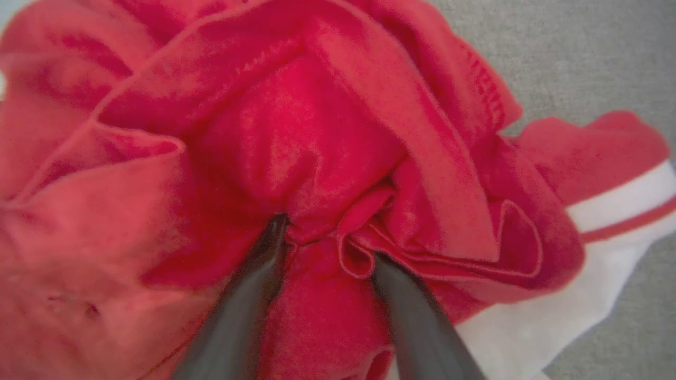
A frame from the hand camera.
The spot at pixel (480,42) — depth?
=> 0.133m from the camera.
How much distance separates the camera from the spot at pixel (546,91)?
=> That's 0.124m.
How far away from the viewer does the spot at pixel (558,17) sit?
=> The camera is 0.136m from the spot at pixel (558,17).
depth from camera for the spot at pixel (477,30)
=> 0.135m.
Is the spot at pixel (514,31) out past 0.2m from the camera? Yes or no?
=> no
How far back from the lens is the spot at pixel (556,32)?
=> About 0.133m.
